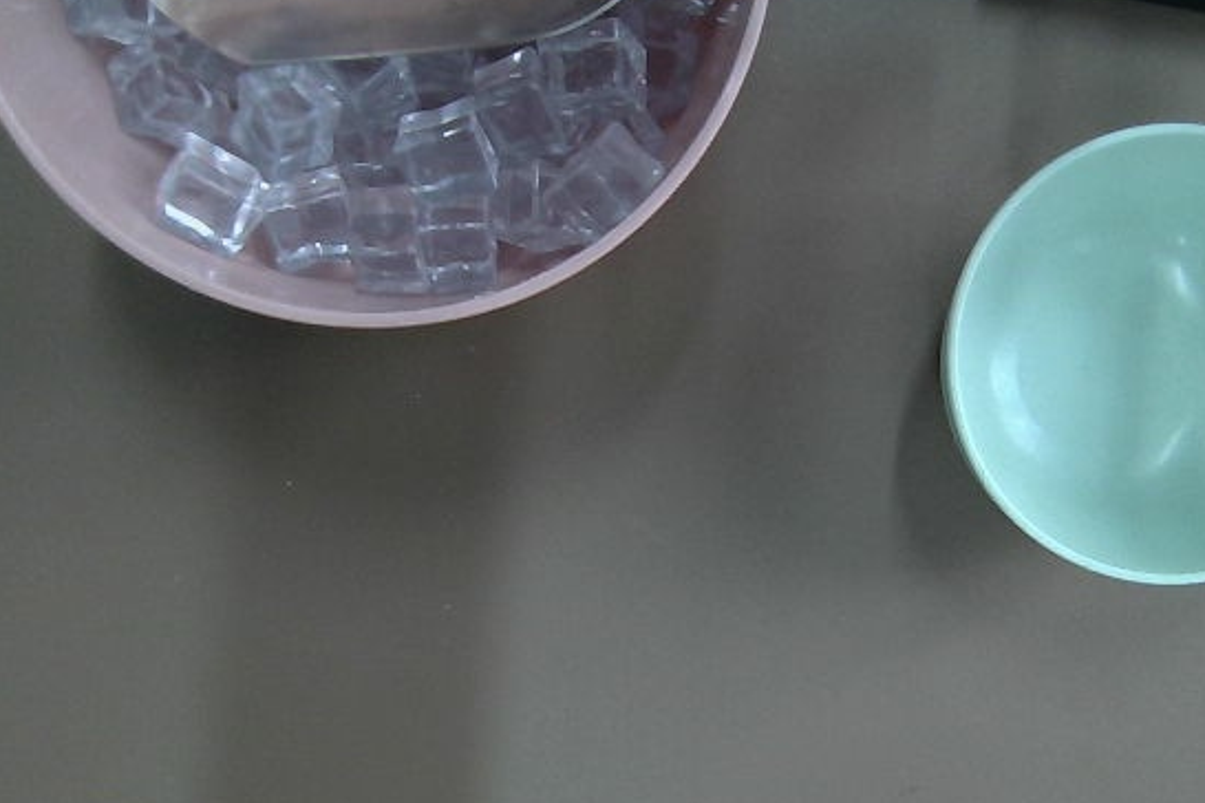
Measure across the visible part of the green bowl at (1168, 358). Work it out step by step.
Real size ≈ 13.5 cm
Opposite edges: (1167, 126), (1167, 583)
Apparent size = 583 - 126 = 457 px
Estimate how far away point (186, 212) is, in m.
0.274
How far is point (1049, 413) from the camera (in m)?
0.351
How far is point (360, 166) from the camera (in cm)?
28.6
